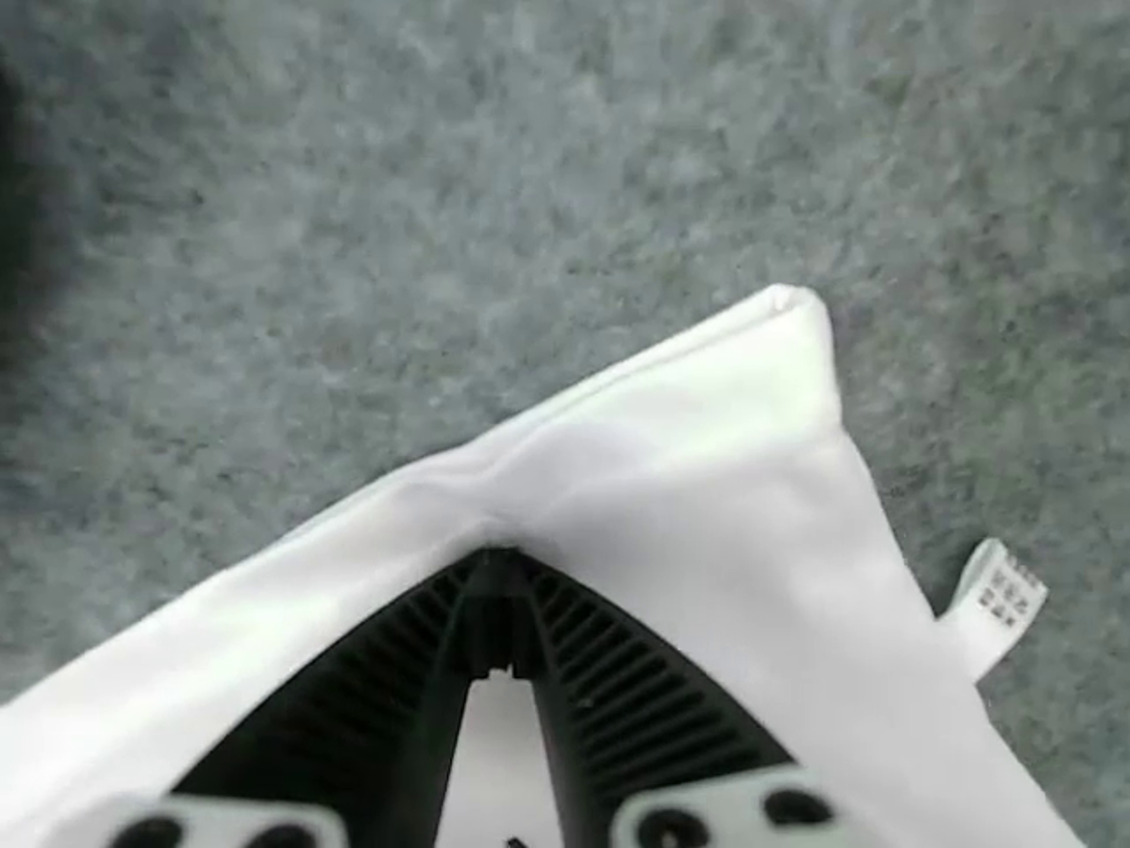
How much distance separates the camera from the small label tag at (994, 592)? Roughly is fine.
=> 5 in
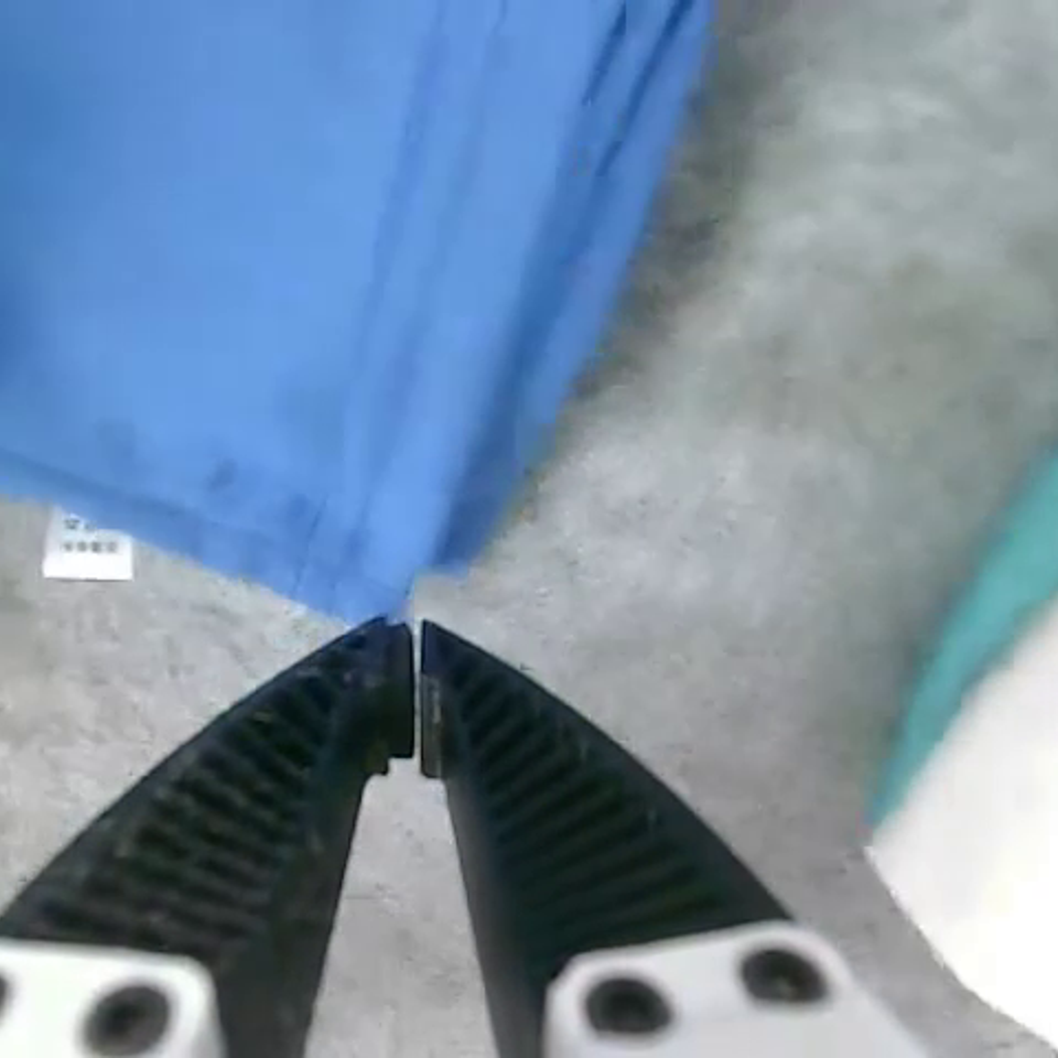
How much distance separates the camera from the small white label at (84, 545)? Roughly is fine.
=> 8 in
